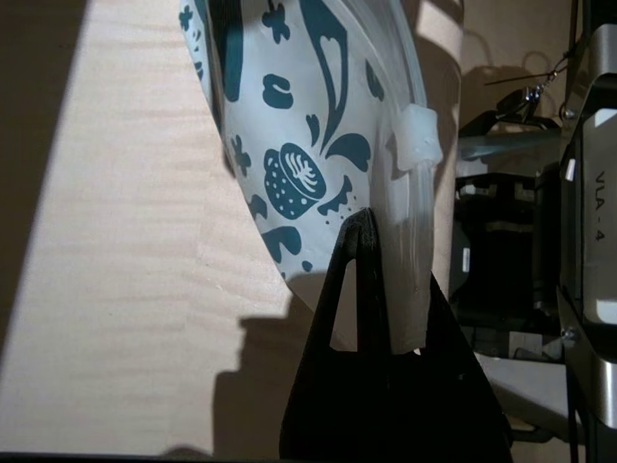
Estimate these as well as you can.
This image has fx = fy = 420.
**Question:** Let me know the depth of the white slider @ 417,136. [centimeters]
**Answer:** 8.1

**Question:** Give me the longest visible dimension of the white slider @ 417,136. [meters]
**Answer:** 0.012

